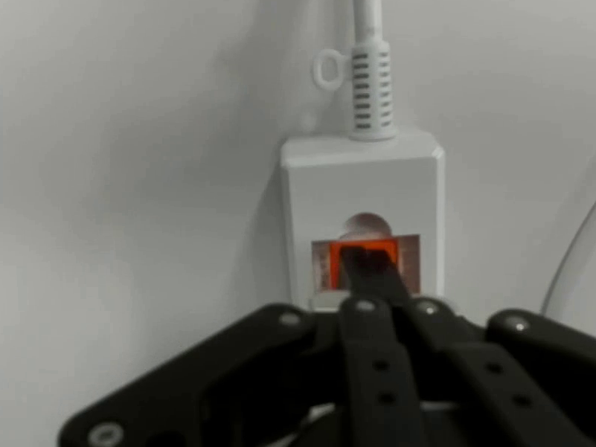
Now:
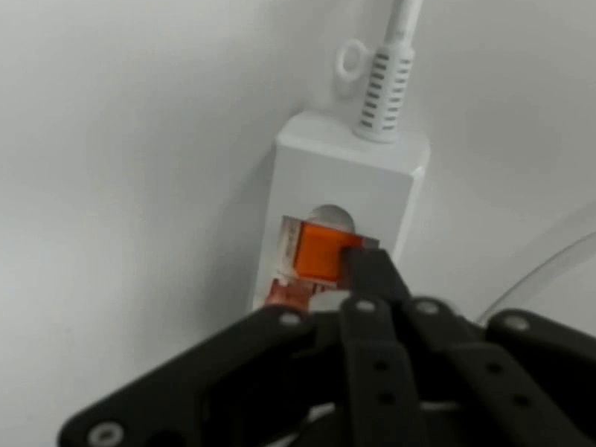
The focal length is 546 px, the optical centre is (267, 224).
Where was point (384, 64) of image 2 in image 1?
[364, 62]
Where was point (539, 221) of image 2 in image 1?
[553, 164]
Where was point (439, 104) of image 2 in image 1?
[422, 87]
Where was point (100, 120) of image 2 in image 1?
[83, 221]
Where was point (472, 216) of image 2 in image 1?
[489, 182]
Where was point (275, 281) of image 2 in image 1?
hidden
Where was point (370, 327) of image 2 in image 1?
on the gripper
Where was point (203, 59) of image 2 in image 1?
[175, 123]
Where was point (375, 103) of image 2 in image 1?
[366, 102]
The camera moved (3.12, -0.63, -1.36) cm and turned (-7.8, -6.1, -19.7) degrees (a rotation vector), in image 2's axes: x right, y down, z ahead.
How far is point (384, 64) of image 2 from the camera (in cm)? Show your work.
In image 1: (364, 62)
Lens distortion: small
Corrected for the turn = (364, 62) rotated by (7.8, 6.1, 19.7) degrees = (497, 29)
Shift in x = 497 - 384 = 113 px
Pixels from centre = 497 - 267 = 230 px
Depth = (focal length × move right - pixels from centre × move ahead) / shift = (546 × 3.12 - 230 × (-1.36)) / 113 = (1703.52 - (-312.8)) / 113 = 2016.32 / 113 = 17.8 cm
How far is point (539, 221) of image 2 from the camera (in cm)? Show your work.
In image 1: (553, 164)
Lens distortion: small
Corrected for the turn = (553, 164) rotated by (7.8, 6.1, 19.7) degrees = (652, 202)
Shift in x = 652 - 539 = 113 px
Pixels from centre = 652 - 267 = 385 px
Depth = (focal length × move right - pixels from centre × move ahead) / shift = (546 × 3.12 - 385 × (-1.36)) / 113 = (1703.52 - (-523.6)) / 113 = 2227.12 / 113 = 19.7 cm
